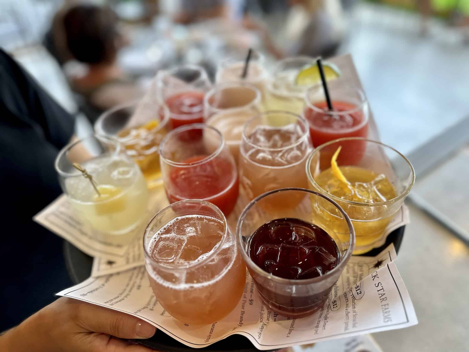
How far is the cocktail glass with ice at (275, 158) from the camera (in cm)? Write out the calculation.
Edges: (276, 110), (277, 207)
True size ≈ 9.5 cm
Size in the image = √((277 - 276)² + (207 - 110)²) = 97 px
Focal length ≈ 360 px
Depth = focal length × true size / size in the image = 360 × 9.5 / 97 = 35.3 cm
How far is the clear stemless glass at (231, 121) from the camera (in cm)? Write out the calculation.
Edges: (237, 82), (237, 162)
True size ≈ 9.6 cm
Size in the image = 162 - 82 = 80 px
Depth = focal length × true size / size in the image = 360 × 9.6 / 80 = 43.2 cm
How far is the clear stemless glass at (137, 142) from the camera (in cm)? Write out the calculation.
Edges: (150, 102), (150, 188)
True size ≈ 11.2 cm
Size in the image = 188 - 102 = 86 px
Depth = focal length × true size / size in the image = 360 × 11.2 / 86 = 46.9 cm
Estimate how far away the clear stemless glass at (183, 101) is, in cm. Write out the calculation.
Edges: (181, 66), (181, 126)
True size ≈ 8.5 cm
Size in the image = 126 - 66 = 60 px
Depth = focal length × true size / size in the image = 360 × 8.5 / 60 = 51.0 cm
